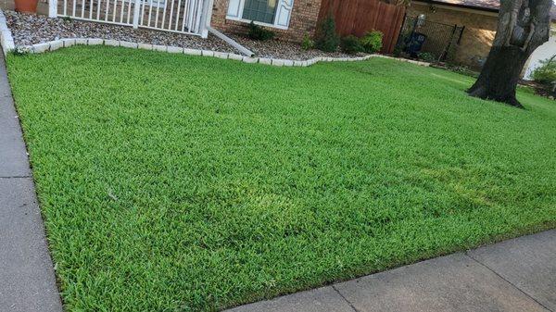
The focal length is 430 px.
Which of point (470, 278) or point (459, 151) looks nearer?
point (470, 278)

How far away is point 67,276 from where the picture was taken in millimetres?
2201

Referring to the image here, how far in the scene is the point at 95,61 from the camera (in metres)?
6.34

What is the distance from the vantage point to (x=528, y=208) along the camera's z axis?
13.9 ft

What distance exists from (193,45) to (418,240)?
7.30 metres

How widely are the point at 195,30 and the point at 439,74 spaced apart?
8268 millimetres

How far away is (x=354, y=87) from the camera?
846 cm

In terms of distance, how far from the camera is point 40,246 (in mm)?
2410

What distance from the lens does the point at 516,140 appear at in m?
6.83

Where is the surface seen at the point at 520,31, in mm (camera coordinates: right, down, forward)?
(5749, -2946, 10188)

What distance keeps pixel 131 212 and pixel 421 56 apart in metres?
18.3

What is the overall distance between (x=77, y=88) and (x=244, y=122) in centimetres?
196

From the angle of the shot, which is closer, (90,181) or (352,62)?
(90,181)

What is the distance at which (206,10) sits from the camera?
1034 cm

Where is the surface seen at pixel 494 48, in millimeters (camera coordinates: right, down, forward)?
(5436, -2701, 10789)

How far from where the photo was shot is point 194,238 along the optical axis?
267 cm

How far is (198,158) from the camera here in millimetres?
3756

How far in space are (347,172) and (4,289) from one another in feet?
9.41

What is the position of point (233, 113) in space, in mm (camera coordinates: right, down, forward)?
(-537, -520, 5242)

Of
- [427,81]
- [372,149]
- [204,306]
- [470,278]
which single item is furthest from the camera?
[427,81]

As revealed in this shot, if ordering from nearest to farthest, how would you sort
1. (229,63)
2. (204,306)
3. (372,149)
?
(204,306) → (372,149) → (229,63)

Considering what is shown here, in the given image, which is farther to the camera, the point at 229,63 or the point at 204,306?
the point at 229,63

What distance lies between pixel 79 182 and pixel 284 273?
1607mm
